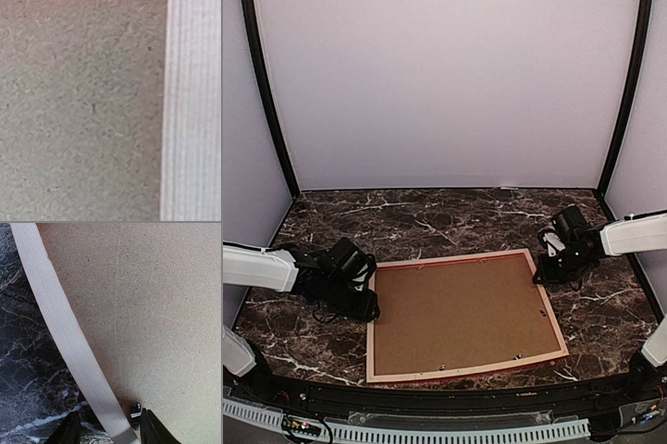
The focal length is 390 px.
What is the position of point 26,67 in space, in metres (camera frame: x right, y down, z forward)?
(-0.027, -0.014, 0.124)

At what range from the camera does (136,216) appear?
105mm

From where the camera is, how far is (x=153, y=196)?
10.2cm

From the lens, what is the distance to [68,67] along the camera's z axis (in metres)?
0.117

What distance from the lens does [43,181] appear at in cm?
11.9

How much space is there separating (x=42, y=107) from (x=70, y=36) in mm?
23

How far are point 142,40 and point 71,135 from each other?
0.034m

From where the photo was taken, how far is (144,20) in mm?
106

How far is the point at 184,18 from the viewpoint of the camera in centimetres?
9.0

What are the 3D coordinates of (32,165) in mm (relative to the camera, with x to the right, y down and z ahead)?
(-24, 17, 121)

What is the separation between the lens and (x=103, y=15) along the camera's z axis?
11.2cm

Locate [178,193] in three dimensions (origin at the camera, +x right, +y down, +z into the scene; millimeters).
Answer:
(16, 19, 89)

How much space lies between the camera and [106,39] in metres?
0.111

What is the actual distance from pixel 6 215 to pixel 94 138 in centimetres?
4.3

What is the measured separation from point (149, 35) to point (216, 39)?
0.91 inches

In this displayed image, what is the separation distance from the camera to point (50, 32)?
0.394ft
